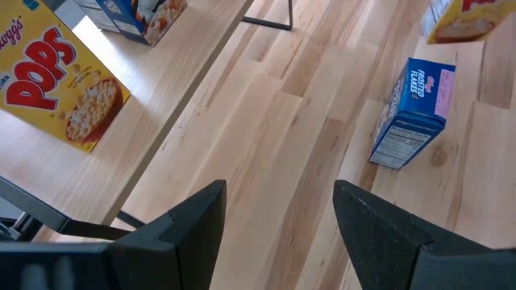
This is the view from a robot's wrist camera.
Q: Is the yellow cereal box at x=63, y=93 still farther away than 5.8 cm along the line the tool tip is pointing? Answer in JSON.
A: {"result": true}
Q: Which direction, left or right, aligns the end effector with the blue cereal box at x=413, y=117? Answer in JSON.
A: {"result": "right"}
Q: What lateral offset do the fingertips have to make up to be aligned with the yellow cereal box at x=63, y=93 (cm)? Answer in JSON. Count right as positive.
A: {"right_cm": -16.3}
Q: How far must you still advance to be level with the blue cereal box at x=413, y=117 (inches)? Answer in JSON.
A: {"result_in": 5.3}
